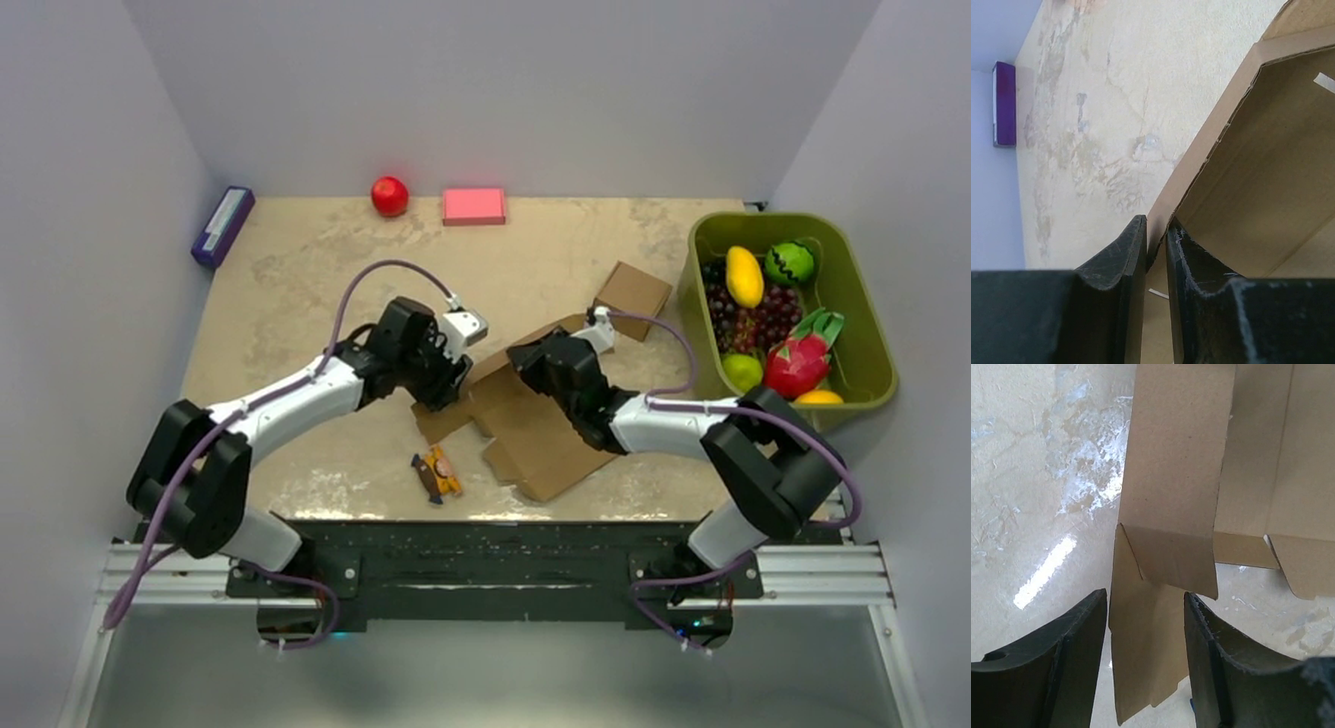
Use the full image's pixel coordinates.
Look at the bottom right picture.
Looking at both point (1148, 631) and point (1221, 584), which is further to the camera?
point (1221, 584)

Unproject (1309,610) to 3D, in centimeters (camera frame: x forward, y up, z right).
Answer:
(23.0, -5.2, 12.4)

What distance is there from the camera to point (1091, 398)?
0.204 meters

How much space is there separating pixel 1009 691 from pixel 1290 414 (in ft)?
0.779

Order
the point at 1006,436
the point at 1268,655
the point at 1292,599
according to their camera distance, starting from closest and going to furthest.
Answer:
1. the point at 1268,655
2. the point at 1006,436
3. the point at 1292,599

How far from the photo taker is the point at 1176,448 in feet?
0.397

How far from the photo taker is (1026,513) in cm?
21.1

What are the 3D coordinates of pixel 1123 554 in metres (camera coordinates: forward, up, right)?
(0.141, -0.004, -0.014)

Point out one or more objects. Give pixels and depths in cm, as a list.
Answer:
- box (1179, 477): 12.0 cm

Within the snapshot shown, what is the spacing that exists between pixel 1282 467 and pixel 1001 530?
0.209 m

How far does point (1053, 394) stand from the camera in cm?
20.3

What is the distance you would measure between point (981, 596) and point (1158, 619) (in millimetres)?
136

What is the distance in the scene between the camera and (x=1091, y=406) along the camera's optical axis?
20.5cm

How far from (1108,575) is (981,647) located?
0.109 m

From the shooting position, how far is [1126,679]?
159 millimetres

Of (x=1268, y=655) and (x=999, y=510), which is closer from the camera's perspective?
(x=1268, y=655)

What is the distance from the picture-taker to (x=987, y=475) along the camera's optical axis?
20.7 centimetres

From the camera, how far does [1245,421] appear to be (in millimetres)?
211
